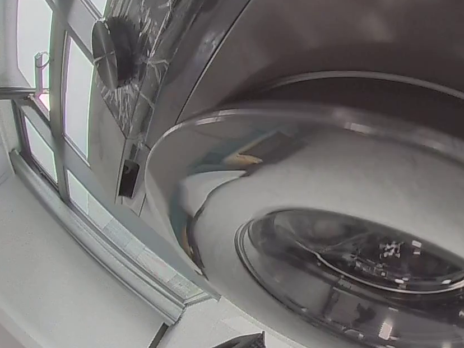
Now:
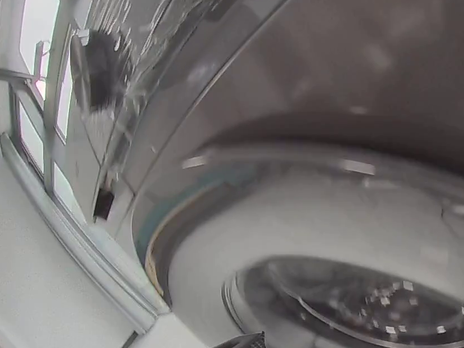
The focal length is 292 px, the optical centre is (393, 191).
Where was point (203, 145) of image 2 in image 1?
[216, 103]
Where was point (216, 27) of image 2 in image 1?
out of view
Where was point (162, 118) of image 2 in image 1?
[181, 81]
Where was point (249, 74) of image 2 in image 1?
[251, 31]
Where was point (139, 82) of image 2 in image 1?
[160, 52]
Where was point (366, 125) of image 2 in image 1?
[346, 58]
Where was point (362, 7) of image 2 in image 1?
out of view
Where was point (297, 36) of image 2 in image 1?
out of view
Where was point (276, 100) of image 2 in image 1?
[274, 48]
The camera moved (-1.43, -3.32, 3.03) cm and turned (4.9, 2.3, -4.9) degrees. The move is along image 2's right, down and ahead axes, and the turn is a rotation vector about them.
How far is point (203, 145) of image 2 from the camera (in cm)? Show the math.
Same point in image 1: (216, 103)
Lens distortion: too large to triangulate
Depth by eye ≈ 15.1 cm
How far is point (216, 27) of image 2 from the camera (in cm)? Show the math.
Same point in image 1: out of view, so can't triangulate
Depth by eye ≈ 10.5 cm
